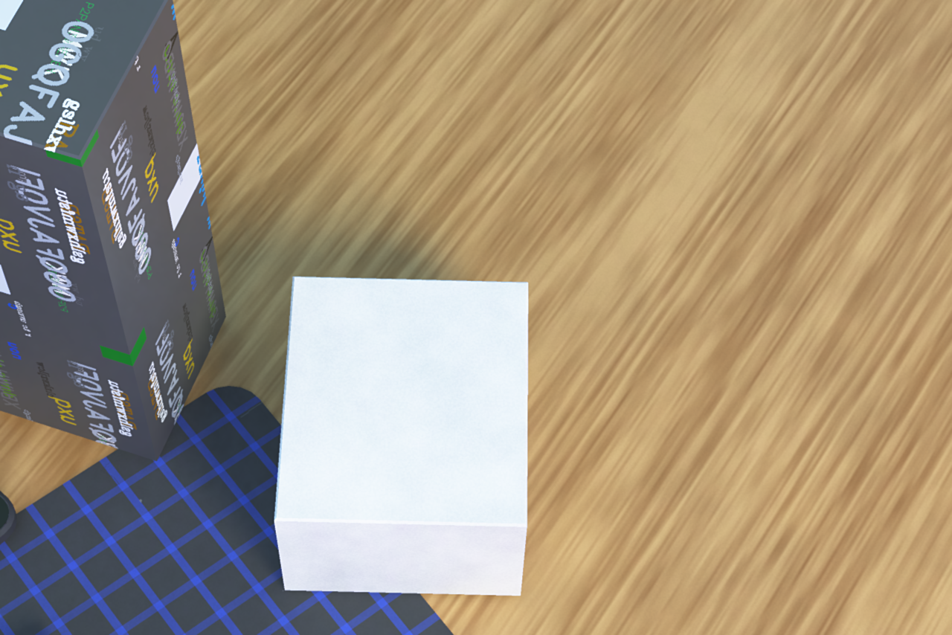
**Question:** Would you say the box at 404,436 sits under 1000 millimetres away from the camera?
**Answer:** yes

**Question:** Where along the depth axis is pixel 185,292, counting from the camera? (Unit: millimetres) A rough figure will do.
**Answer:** approximately 779 millimetres

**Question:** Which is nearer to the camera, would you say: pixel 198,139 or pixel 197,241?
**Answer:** pixel 197,241

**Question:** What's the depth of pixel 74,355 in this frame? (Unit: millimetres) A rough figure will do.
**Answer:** approximately 752 millimetres

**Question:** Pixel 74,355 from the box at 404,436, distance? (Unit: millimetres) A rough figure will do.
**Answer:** approximately 127 millimetres

